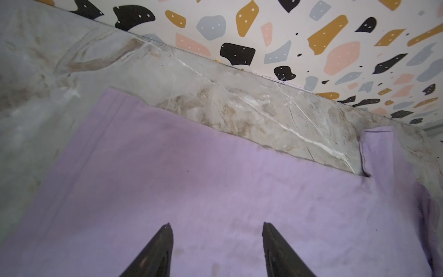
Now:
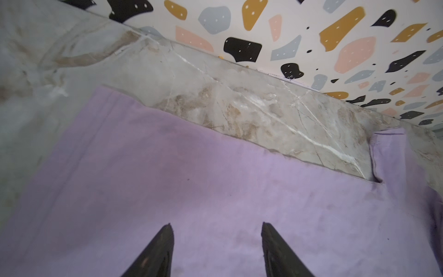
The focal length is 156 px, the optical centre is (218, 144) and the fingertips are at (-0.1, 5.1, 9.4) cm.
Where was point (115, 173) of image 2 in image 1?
[122, 165]
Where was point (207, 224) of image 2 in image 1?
[205, 211]
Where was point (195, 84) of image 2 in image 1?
[193, 86]
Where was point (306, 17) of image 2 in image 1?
[295, 25]
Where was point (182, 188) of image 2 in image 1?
[182, 179]
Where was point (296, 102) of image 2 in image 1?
[288, 102]
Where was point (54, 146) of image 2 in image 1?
[69, 140]
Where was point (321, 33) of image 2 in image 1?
[309, 38]
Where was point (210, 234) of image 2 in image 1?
[208, 220]
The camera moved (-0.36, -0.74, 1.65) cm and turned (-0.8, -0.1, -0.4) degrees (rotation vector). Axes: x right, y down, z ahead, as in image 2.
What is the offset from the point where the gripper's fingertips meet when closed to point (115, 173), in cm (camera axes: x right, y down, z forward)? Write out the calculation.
Same point in image 1: (122, 165)
Lens distortion: small
Corrected for the turn = (122, 165) rotated by (0.8, 0.1, 0.4) degrees = (122, 162)
Shift in y = 162 - 173 = -11 px
Pixels from centre = 162 - 144 = 18 px
Depth = (focal length * move down - pixels from centre * move ahead) / shift = (156 * (-0.74) - 18 * 1.65) / (-11) = (-115.44 - 29.7) / (-11) = -145.14 / (-11) = 13.2 cm
Right of the camera ≈ -8.8 cm
Down from the camera ≈ 2.3 cm
From the fingertips = (right, down, depth) - fingertips = (-8.8, 2.3, 13.2) - (-0.1, 5.1, 9.4) = (-8.7, -2.8, 3.8) cm
Between the fingers? no
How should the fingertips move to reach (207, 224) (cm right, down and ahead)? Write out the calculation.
Same point in image 1: (205, 211)
Lens distortion: small
Corrected for the turn = (205, 211) rotated by (0.8, 0.1, 0.4) degrees = (205, 208)
Shift in y = 208 - 224 = -16 px
Pixels from centre = 208 - 144 = 64 px
Depth = (focal length * move down - pixels from centre * move ahead) / shift = (156 * (-0.74) - 64 * 1.65) / (-16) = (-115.44 - 105.6) / (-16) = -221.04 / (-16) = 13.8 cm
Right of the camera ≈ -1.0 cm
Down from the camera ≈ 6.5 cm
From the fingertips = (right, down, depth) - fingertips = (-1.0, 6.5, 13.8) - (-0.1, 5.1, 9.4) = (-0.9, 1.4, 4.4) cm
Between the fingers? no
